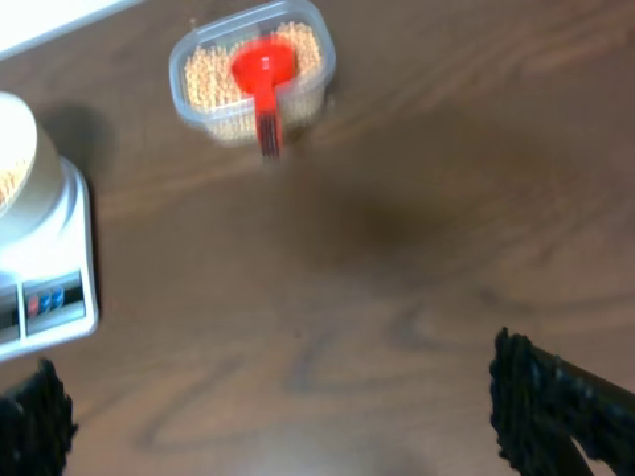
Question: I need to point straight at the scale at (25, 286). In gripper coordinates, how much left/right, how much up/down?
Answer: left by 24.2 centimetres, down by 15.3 centimetres

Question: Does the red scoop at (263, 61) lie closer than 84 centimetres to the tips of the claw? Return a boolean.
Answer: true

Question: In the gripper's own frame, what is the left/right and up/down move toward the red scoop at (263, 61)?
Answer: left by 0.3 centimetres, up by 5.3 centimetres

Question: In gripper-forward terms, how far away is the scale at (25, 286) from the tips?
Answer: about 29.6 centimetres

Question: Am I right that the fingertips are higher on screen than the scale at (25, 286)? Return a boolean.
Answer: false

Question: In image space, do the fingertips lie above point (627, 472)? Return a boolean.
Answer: true

